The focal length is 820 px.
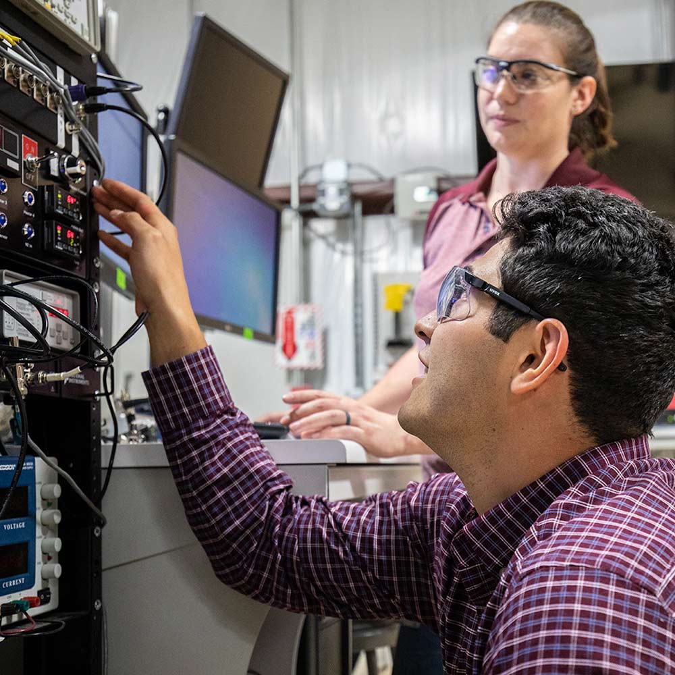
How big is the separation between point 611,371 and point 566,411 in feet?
0.20

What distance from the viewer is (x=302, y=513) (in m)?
1.11

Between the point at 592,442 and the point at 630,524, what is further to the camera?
the point at 592,442

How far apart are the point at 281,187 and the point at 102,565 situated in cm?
246

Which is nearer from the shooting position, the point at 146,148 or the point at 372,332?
the point at 146,148

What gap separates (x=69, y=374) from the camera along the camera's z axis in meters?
0.97

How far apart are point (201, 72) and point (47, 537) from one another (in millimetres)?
1368

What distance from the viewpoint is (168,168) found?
57.7 inches

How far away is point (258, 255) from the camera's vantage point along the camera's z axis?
6.92 ft

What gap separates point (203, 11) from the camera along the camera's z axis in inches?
138

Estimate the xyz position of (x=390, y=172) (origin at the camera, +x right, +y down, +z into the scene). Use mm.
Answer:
(223, -695, 3455)

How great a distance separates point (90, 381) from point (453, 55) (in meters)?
2.78

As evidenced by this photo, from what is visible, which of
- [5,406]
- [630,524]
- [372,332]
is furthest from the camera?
[372,332]

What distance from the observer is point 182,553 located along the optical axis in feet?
3.89

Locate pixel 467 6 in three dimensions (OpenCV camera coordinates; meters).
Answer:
(0.54, -1.38, 3.43)

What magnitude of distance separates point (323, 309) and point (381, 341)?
292 mm

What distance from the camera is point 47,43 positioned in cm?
103

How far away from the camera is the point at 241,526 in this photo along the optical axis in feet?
3.62

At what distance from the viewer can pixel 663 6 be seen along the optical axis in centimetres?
336

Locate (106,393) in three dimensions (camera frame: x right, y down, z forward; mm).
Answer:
(-310, 75, 1099)

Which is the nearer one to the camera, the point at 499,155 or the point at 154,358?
the point at 154,358

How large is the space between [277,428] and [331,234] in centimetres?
224

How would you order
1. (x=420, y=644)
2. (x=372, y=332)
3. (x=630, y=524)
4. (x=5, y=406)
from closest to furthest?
(x=630, y=524)
(x=5, y=406)
(x=420, y=644)
(x=372, y=332)
